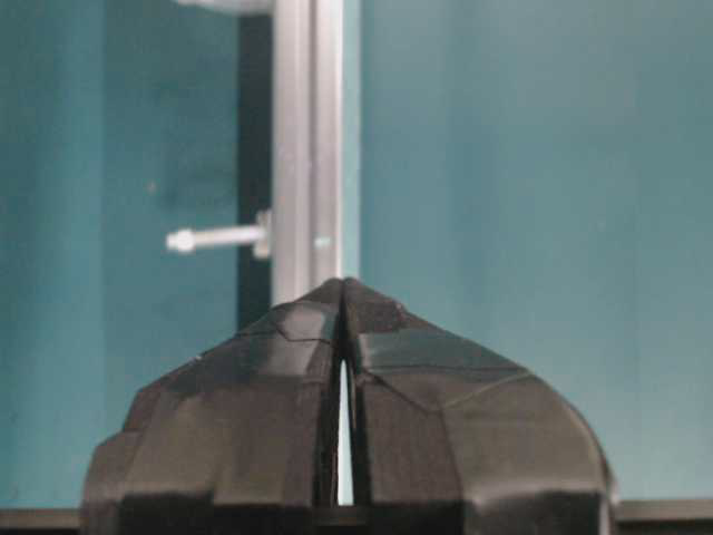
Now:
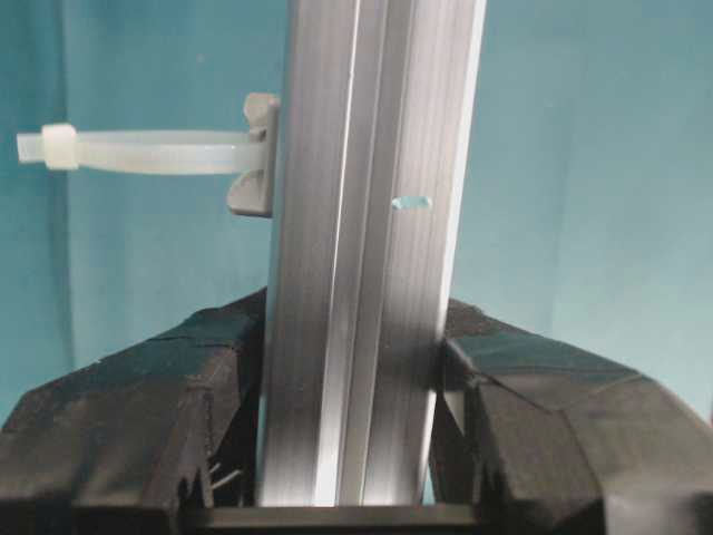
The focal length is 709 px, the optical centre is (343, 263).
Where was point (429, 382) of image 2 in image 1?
moved
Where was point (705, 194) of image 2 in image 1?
out of view
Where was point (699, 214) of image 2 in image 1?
out of view
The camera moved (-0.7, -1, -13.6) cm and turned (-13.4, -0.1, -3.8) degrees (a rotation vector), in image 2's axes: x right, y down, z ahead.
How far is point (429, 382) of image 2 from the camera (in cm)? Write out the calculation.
Same point in image 1: it moved, so can't triangulate
Estimated depth ≈ 11.8 cm
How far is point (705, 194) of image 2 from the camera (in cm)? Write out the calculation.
Same point in image 1: out of view, so can't triangulate
Estimated depth ≈ 42.6 cm
